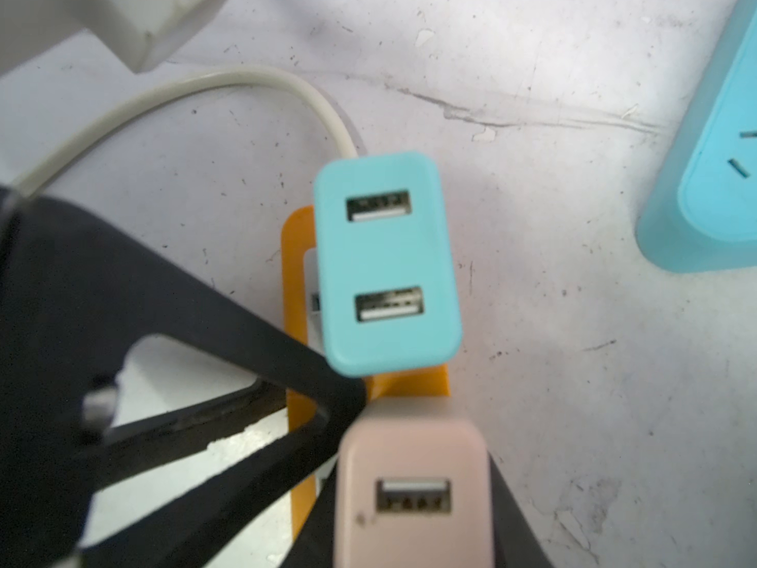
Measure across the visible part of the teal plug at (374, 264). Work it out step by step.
True size ~ 2.6 cm
Edge pixels: (318, 272), (451, 255)
Size in the image = sqrt((451 - 318)**2 + (272 - 255)**2) = 134 px
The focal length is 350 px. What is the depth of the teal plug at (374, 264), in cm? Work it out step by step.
Distance from the camera = focal length * true size / size in the image = 350 * 2.6 / 134 = 6.8 cm
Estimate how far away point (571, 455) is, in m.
0.127
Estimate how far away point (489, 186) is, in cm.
14.9
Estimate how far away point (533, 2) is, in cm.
16.9
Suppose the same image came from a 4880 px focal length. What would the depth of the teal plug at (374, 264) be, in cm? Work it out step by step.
Distance from the camera = focal length * true size / size in the image = 4880 * 2.6 / 134 = 94.7 cm
